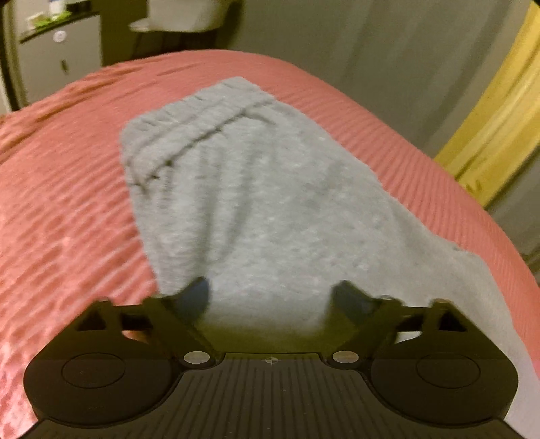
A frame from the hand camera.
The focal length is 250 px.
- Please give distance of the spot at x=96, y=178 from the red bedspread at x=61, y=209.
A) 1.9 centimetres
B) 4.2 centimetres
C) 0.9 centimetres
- B
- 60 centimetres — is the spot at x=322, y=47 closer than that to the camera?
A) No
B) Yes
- A
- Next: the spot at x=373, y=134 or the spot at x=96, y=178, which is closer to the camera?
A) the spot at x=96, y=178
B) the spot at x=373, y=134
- A
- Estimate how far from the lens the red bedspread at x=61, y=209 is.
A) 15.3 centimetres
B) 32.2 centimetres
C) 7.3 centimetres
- A
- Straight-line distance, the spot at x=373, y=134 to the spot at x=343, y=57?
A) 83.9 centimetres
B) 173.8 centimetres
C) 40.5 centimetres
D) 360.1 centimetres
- A
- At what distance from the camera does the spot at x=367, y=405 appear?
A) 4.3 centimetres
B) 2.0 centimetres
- A
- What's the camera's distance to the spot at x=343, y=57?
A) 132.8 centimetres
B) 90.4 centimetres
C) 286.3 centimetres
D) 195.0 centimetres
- B
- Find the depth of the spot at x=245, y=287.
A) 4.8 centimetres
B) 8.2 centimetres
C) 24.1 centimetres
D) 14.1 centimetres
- D
